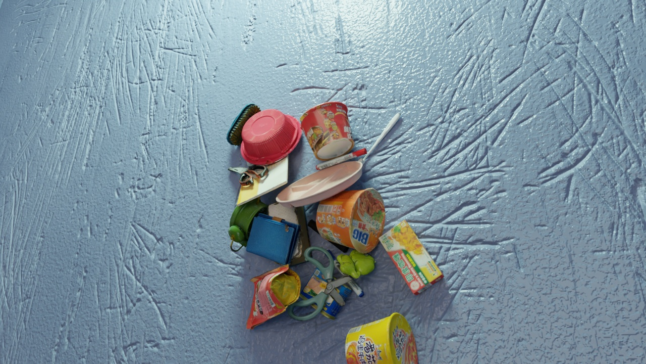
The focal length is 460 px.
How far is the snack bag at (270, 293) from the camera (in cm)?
111.1
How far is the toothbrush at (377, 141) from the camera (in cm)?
120.6
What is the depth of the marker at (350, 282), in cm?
111.2
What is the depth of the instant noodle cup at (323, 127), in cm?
121.7
